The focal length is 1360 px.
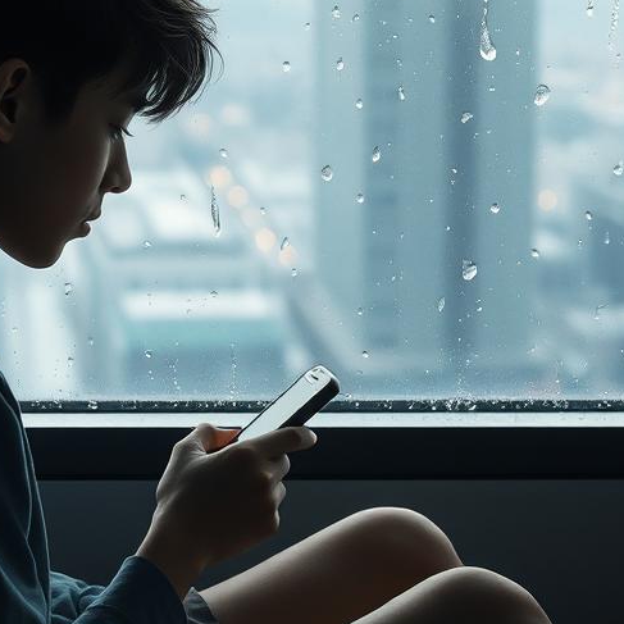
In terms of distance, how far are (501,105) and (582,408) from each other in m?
0.35

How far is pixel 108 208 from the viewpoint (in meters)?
1.50

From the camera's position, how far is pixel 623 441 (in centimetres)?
149

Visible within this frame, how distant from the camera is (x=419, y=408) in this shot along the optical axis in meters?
1.54

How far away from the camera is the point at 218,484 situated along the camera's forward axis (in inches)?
36.0

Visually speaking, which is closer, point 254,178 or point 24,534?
point 24,534

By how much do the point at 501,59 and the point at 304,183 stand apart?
252 mm

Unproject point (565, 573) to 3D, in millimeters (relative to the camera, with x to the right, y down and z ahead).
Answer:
(274, 283, 1495)

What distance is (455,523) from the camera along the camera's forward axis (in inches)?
58.3

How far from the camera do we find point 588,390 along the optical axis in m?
1.55

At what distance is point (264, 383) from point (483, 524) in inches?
11.3

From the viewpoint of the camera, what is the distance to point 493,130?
1.48 m

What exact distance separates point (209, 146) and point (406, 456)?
0.40 metres

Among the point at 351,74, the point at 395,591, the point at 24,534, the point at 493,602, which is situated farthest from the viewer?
the point at 351,74

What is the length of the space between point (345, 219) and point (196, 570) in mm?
689

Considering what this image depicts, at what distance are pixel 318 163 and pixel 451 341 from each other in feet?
0.82

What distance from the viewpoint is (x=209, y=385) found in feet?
5.03

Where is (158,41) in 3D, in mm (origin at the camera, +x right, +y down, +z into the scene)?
(-101, -177, 883)

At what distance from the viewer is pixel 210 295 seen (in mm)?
1513

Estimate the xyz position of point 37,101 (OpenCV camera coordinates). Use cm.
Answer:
(-17, -13, 85)

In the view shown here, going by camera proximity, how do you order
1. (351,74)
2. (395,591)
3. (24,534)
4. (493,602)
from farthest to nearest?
(351,74)
(395,591)
(493,602)
(24,534)

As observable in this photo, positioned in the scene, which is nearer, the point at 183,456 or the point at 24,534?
the point at 24,534

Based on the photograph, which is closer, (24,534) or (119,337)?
(24,534)
